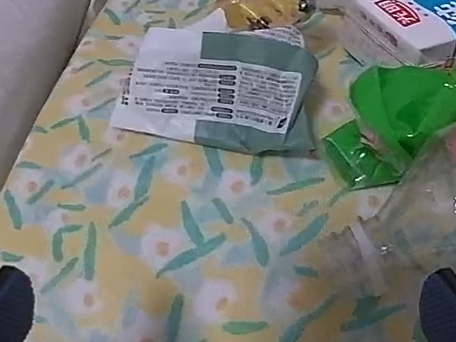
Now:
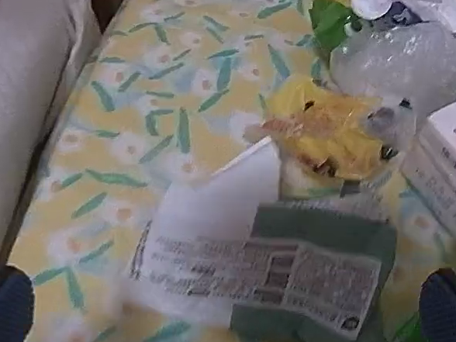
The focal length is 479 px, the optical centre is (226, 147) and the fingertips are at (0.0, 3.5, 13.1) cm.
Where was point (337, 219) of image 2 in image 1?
[261, 42]
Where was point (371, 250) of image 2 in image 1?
[293, 67]
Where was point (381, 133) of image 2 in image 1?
out of view
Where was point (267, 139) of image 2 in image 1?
[218, 9]
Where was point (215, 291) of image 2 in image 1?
[181, 109]
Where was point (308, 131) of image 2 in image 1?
out of view
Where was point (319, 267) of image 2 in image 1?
[254, 80]
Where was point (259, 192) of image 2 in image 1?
[206, 30]
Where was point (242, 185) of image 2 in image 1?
[196, 30]
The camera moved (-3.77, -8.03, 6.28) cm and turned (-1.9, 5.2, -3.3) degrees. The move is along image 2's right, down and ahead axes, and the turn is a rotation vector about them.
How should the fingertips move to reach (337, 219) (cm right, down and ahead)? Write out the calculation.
Match in image 1: (261, 42)
Lens distortion: small
Without the rotation = (261, 42) rotated by (1.9, -5.2, 3.3) degrees = (224, 27)
Shift in y = 27 − 219 = -192 px
Pixels from centre = 27 − 147 = -120 px
Depth = (focal length × move down − pixels from centre × move ahead) / shift = (479 × (-8.03) − (-120) × 6.28) / (-192) = (-3846.37 − (-753.6)) / (-192) = -3092.77 / (-192) = 16.1 cm
Right of the camera ≈ 3.9 cm
Down from the camera ≈ 2.5 cm
Offset = (right, down, depth) − fingertips = (3.9, 2.5, 16.1) − (0.0, 3.5, 13.1) = (3.9, -1.0, 3.0) cm
Is that point where the fingertips would close? no
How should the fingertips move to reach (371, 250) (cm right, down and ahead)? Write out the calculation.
Match in image 1: (293, 67)
Lens distortion: small
Without the rotation = (293, 67) rotated by (1.9, -5.2, 3.3) degrees = (254, 54)
Shift in y = 54 − 250 = -196 px
Pixels from centre = 54 − 147 = -93 px
Depth = (focal length × move down − pixels from centre × move ahead) / shift = (479 × (-8.03) − (-93) × 6.28) / (-196) = (-3846.37 − (-584.04)) / (-196) = -3262.33 / (-196) = 16.6 cm
Right of the camera ≈ 5.3 cm
Down from the camera ≈ 3.8 cm
Offset = (right, down, depth) − fingertips = (5.3, 3.8, 16.6) − (0.0, 3.5, 13.1) = (5.3, 0.3, 3.5) cm
Is that point where the fingertips would close? no
